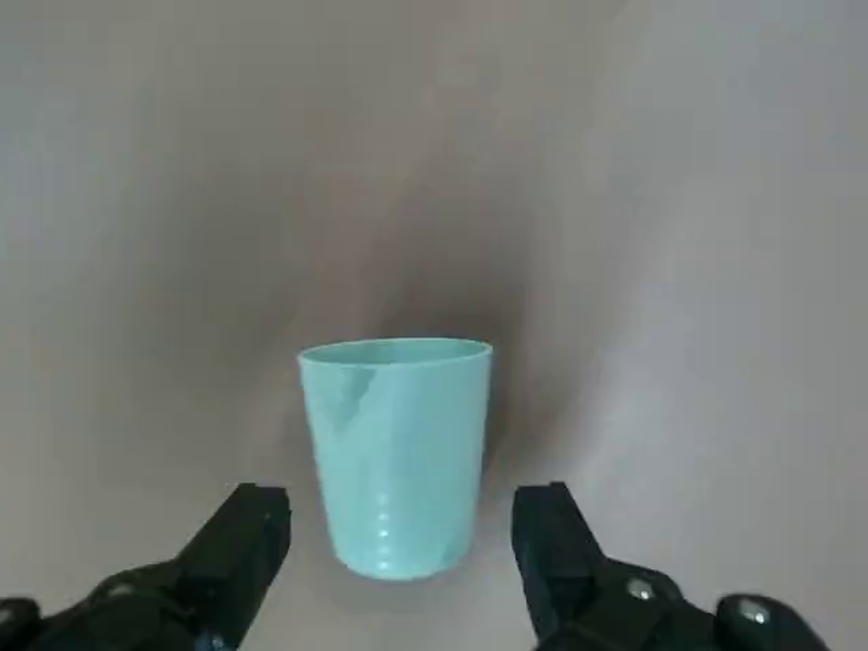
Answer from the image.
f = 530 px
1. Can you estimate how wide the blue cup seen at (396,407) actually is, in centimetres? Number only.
6.2
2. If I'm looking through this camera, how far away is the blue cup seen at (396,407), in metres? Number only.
0.177
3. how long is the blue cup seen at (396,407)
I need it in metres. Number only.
0.093
